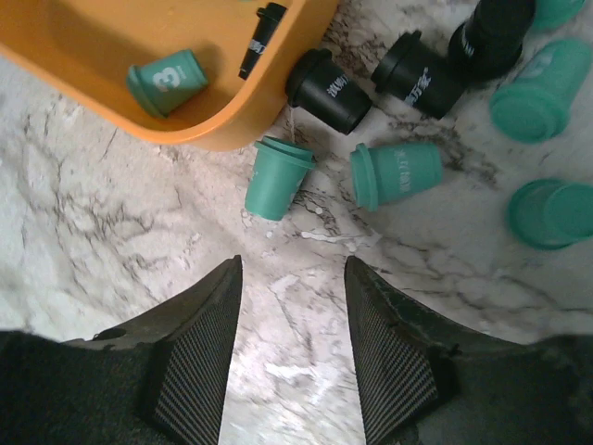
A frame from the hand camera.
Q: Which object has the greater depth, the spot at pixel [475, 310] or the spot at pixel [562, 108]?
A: the spot at pixel [475, 310]
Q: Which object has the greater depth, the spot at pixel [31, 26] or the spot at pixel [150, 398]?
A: the spot at pixel [31, 26]
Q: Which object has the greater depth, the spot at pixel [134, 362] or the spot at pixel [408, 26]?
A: the spot at pixel [408, 26]
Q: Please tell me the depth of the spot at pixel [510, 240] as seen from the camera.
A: 19.1 cm
